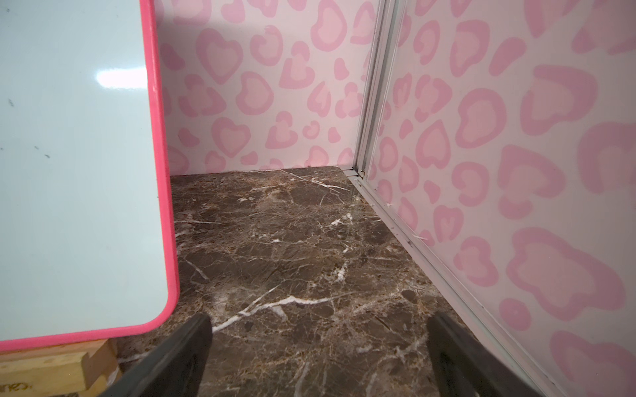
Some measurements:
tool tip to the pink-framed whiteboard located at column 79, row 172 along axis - 6.0 cm
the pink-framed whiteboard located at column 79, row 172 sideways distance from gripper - Left 14.0 cm
